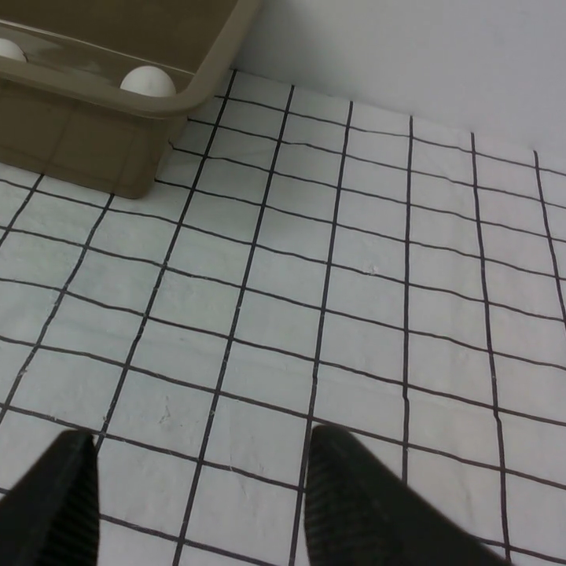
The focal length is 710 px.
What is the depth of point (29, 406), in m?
0.34
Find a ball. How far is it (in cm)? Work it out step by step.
Location: (146, 81)
Edge pixels: (127, 75), (175, 87)
Span in pixels = √((175 - 127)² + (87 - 75)²) = 49 px
True span ≈ 3.4 cm
Distance from the camera = focal length · true span / span in pixels = 710 · 3.4 / 49 = 49.3 cm
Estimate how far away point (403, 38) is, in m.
0.53
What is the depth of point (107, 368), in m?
0.36
